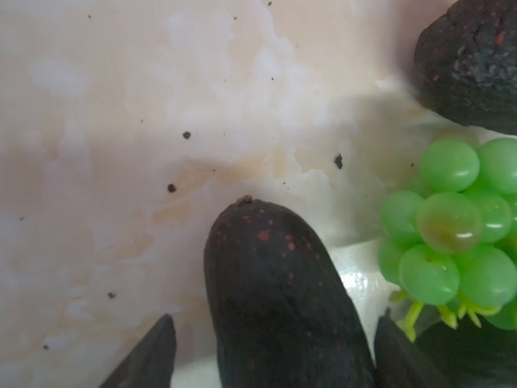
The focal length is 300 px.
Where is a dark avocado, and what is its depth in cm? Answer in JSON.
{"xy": [314, 373], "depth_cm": 7.5}
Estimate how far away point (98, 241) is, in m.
0.109
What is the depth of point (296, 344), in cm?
7.8
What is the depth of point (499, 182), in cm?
10.1
